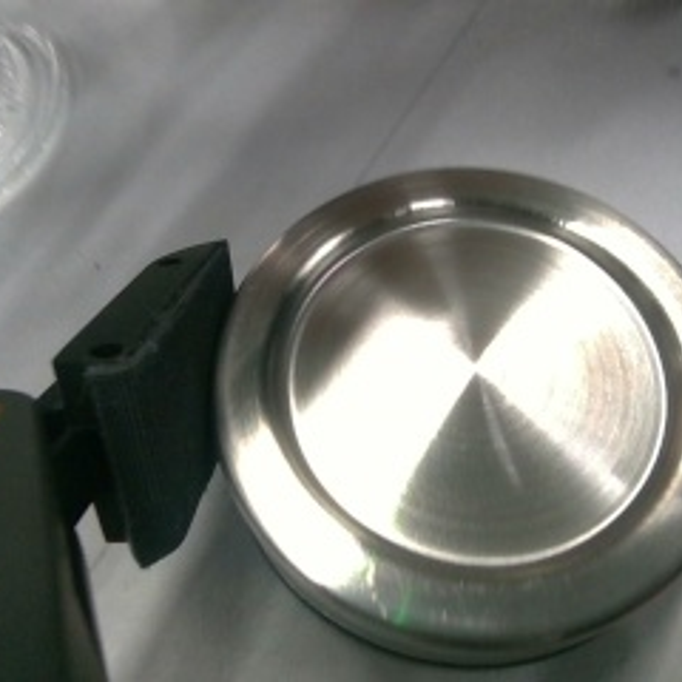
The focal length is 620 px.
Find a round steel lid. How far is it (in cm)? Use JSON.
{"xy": [478, 419], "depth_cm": 7.8}
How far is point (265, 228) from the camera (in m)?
0.117
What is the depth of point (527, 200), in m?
0.091
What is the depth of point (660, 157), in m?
0.126
